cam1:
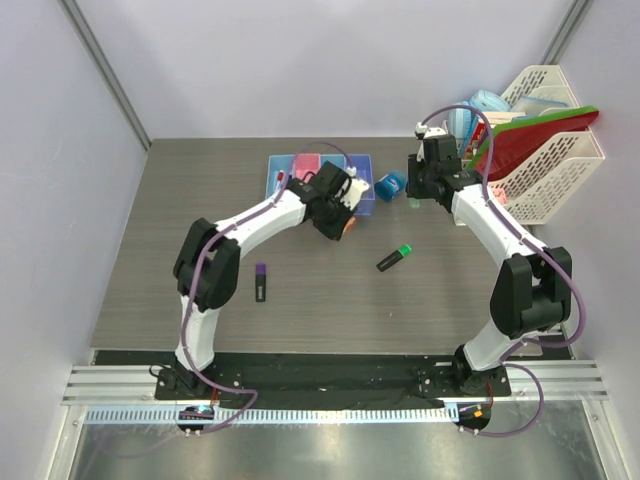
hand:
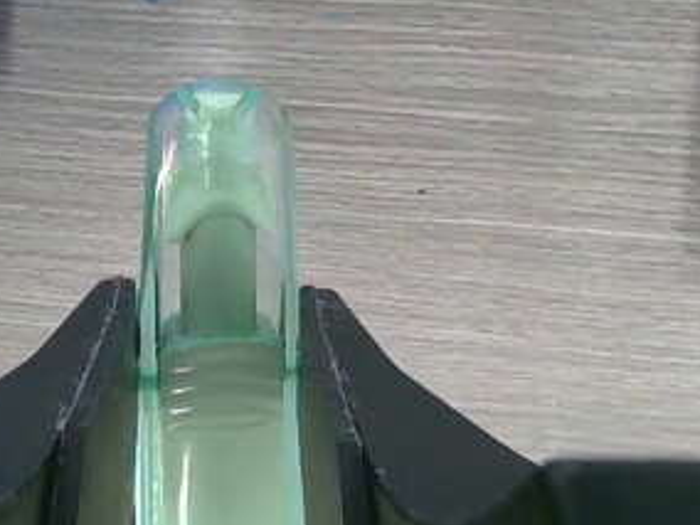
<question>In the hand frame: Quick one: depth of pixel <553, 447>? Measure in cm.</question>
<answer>31.5</answer>
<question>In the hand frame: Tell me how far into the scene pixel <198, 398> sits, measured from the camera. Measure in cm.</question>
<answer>14.6</answer>
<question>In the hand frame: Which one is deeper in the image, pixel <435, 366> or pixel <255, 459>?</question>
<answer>pixel <435, 366></answer>
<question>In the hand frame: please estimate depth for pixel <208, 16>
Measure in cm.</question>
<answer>29.1</answer>
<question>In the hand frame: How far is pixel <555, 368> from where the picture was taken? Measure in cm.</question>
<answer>31.2</answer>
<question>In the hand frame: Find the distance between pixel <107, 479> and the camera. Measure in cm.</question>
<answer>9.3</answer>
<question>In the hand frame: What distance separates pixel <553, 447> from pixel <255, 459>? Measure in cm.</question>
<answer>18.2</answer>
